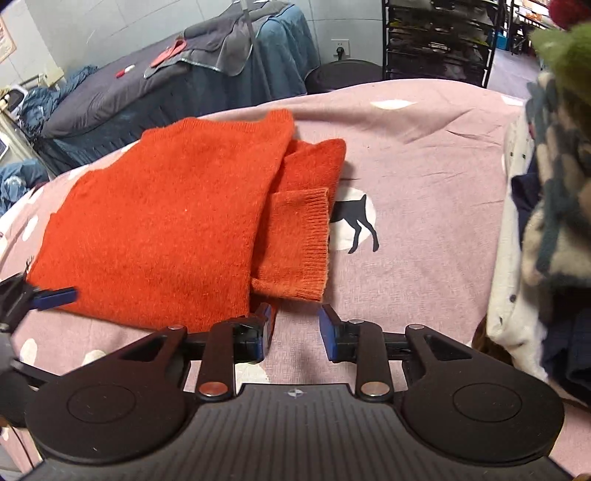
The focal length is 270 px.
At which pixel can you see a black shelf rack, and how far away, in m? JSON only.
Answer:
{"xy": [440, 37], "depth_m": 0.570}

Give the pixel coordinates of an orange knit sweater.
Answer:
[159,222]

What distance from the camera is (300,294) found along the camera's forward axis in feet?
0.66

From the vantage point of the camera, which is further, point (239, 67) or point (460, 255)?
point (239, 67)

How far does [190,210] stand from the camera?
0.27 meters

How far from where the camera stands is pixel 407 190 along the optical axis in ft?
0.77

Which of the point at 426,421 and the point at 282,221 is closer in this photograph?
the point at 426,421

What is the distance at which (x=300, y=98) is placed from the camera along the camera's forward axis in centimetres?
35.9

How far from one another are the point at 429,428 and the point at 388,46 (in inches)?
37.70

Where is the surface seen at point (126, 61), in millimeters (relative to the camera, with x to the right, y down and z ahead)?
(-907, -948, 1012)

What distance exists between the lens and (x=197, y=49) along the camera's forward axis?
0.60m

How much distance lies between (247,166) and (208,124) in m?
0.10

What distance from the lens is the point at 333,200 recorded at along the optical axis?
9.99 inches

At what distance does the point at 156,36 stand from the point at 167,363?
1.74 metres

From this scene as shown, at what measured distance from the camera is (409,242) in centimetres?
21.1

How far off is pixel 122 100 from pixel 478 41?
121.3 centimetres

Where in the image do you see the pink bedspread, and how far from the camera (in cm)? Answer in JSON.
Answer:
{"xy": [425, 155], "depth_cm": 24.6}

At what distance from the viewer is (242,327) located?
0.09 meters

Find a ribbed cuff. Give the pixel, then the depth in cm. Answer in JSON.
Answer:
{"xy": [296, 244], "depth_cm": 22.6}

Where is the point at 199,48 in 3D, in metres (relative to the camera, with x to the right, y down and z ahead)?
(-0.273, -0.538, 0.598)
